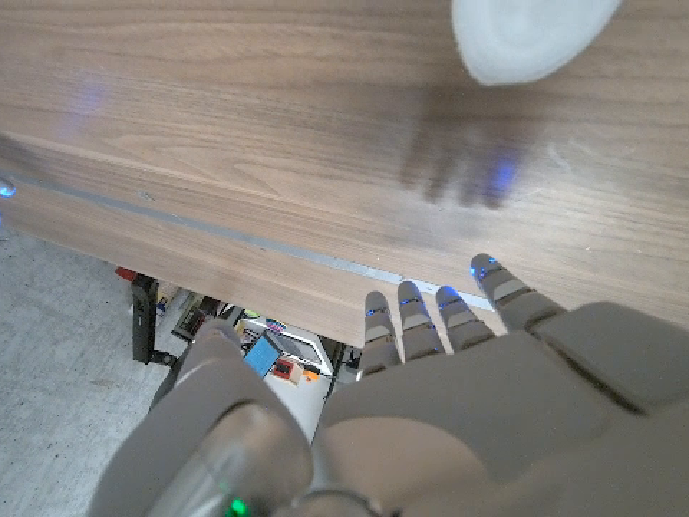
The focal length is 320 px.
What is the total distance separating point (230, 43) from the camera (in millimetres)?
157

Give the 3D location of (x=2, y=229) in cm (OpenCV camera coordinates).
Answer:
(-80.0, -6.2, 73.1)

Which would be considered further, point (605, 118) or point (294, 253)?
point (294, 253)

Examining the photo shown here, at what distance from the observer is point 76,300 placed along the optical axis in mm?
925

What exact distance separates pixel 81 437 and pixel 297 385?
4.137 feet

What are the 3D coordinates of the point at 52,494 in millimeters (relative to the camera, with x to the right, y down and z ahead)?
(-937, 696, 969)

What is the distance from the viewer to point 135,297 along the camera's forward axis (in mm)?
783

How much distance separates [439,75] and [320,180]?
9.9 cm

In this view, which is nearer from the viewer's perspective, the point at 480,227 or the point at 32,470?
the point at 480,227

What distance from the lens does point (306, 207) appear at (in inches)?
9.67

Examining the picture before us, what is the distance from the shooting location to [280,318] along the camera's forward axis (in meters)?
0.54

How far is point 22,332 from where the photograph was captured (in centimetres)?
80.8

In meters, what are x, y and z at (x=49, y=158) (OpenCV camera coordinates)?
(-0.308, -0.095, 0.330)

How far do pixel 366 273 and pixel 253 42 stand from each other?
193 millimetres

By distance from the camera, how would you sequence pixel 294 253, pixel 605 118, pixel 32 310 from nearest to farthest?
pixel 605 118 < pixel 294 253 < pixel 32 310

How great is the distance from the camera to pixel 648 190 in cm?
14.6

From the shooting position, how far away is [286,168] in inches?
8.56

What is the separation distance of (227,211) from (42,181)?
29.4 cm

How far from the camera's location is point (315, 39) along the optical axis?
14.2cm

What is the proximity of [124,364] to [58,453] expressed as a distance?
11.32 inches

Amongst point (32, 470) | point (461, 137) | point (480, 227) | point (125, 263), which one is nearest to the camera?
point (461, 137)

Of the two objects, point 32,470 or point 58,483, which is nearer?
point 32,470

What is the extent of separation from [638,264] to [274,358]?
1646mm
